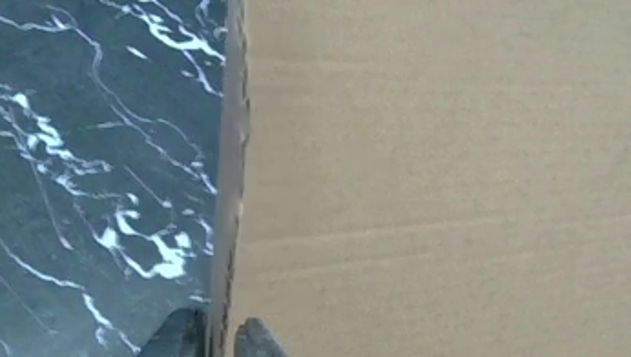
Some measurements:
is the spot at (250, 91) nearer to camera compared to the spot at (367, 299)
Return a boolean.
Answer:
true
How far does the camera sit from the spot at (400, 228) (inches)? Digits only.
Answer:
7.9
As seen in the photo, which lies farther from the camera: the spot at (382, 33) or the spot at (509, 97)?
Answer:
spot at (509, 97)
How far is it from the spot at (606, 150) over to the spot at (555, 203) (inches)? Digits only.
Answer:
1.0
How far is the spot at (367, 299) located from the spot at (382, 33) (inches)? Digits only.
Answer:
2.5
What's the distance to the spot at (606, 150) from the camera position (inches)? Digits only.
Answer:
9.9
